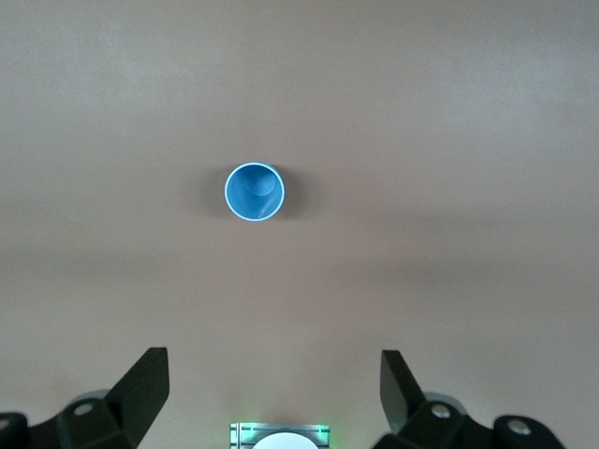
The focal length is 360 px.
The distance from the camera to the light-blue cup comes out to 57.4 cm.
The lateral correction needed for the light-blue cup is to the left.
For the jaws to point directly at the light-blue cup, the camera frame direction is up.
